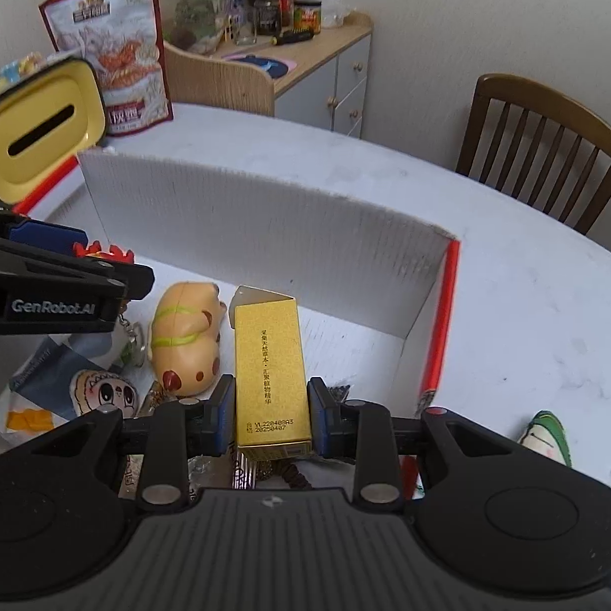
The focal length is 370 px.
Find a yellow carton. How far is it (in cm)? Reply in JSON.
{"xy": [273, 423], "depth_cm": 12.6}
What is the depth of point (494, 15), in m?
0.586
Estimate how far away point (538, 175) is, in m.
0.767
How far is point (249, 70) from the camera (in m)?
0.441
